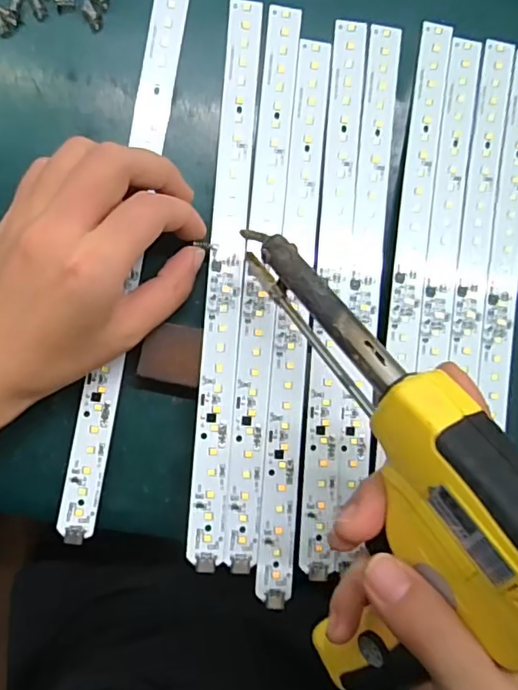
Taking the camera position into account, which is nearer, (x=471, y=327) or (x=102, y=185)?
(x=102, y=185)

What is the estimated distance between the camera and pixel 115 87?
0.286 metres

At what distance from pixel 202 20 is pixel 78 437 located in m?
0.223

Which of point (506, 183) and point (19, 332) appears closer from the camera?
point (19, 332)

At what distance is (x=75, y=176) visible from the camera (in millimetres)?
232

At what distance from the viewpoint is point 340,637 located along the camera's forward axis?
20.8 centimetres

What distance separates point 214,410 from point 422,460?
11.9 cm

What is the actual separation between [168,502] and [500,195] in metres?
0.244

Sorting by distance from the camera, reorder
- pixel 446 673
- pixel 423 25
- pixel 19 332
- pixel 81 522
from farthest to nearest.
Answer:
pixel 423 25 → pixel 81 522 → pixel 19 332 → pixel 446 673

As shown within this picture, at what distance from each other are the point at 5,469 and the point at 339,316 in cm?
19.0

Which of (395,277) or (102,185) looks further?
(395,277)

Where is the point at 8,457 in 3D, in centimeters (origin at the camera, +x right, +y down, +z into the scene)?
(-12.6, 5.6, 28.4)

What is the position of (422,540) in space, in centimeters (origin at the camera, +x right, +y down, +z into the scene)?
(5.6, 6.6, 19.0)

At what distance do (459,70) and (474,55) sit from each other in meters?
0.013

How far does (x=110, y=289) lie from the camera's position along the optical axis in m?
0.228

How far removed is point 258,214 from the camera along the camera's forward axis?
0.944 feet

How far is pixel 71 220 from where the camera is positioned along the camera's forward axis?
0.744 feet

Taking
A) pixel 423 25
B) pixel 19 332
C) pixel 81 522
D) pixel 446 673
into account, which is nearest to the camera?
pixel 446 673

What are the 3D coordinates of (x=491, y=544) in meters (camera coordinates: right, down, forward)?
(0.068, 0.059, 0.165)

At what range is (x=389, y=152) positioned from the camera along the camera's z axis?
0.986ft

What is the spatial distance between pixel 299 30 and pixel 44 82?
0.443ft

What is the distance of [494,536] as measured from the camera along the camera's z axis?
164 millimetres

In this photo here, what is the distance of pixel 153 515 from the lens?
29.0 cm
